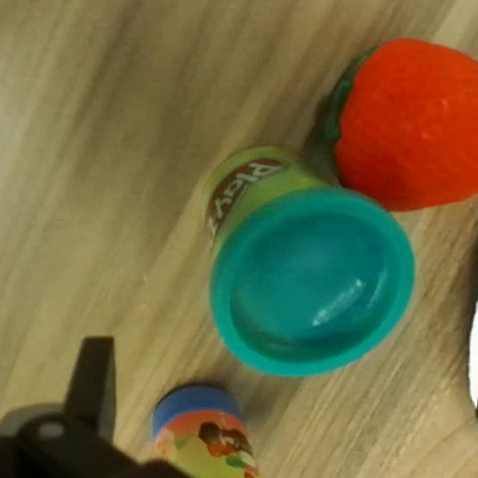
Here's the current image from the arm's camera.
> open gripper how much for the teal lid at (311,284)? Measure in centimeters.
Maybe 5.0 cm.
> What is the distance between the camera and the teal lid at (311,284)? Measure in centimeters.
That's 17.2 cm.
